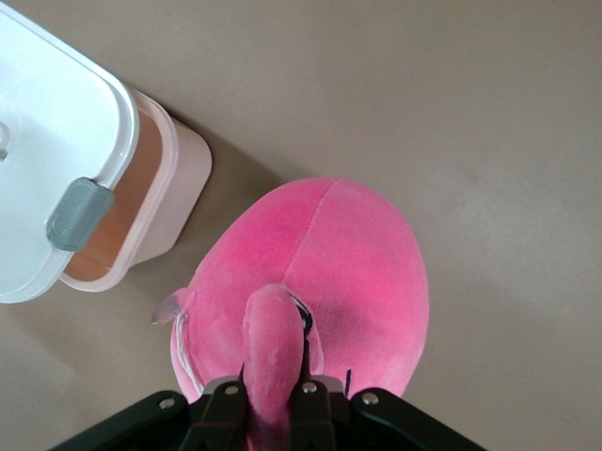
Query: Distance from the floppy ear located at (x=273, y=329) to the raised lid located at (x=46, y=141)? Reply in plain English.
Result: The 3D distance between the raised lid located at (x=46, y=141) and the floppy ear located at (x=273, y=329) comes to 333 mm.
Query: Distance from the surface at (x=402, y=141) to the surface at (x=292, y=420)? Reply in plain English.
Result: The 3D distance between the surface at (x=292, y=420) and the surface at (x=402, y=141) comes to 413 mm.
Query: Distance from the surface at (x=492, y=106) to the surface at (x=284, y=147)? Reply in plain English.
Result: The 3D distance between the surface at (x=284, y=147) and the surface at (x=492, y=106) comes to 260 mm.
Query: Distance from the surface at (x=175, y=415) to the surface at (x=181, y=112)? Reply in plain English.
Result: The 3D distance between the surface at (x=181, y=112) and the surface at (x=175, y=415) comes to 499 mm.
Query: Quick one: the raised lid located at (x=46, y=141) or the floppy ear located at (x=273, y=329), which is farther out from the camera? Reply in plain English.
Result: Of the floppy ear located at (x=273, y=329) and the raised lid located at (x=46, y=141), the camera is farther from the raised lid.
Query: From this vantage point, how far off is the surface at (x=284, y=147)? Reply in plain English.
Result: From where the picture was taken, the surface at (x=284, y=147) is about 494 mm away.
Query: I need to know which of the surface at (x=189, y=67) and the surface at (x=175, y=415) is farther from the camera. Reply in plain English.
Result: As for the surface at (x=189, y=67) and the surface at (x=175, y=415), the farther away is the surface at (x=189, y=67).
